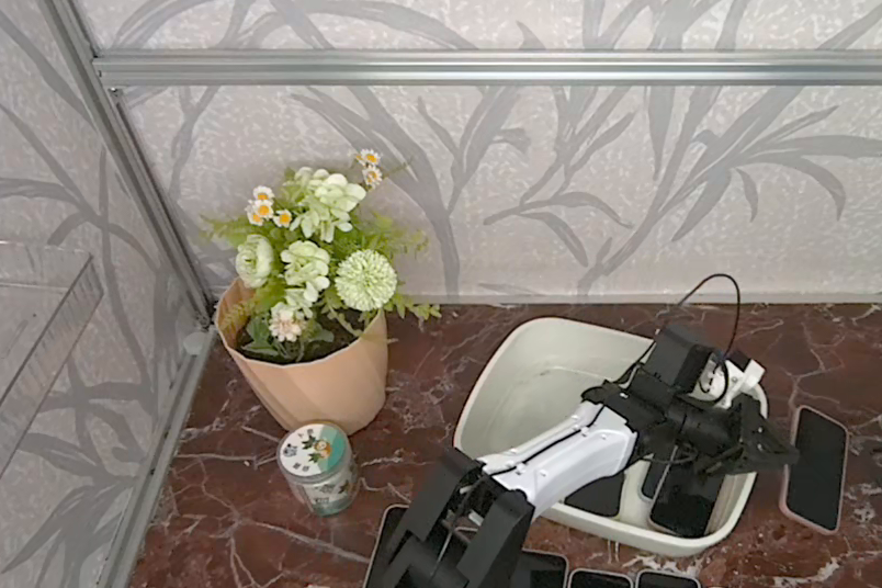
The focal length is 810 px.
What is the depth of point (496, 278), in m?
1.241
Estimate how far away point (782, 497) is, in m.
0.902
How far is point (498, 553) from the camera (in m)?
0.627
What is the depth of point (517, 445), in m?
0.706
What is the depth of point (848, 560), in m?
0.962
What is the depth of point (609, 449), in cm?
76.2
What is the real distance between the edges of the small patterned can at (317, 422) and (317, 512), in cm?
10.8
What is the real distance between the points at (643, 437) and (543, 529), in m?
0.246
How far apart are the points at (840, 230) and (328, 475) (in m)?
0.798
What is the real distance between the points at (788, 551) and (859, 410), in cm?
25.0
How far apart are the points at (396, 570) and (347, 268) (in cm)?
35.0
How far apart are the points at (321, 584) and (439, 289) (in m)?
0.499
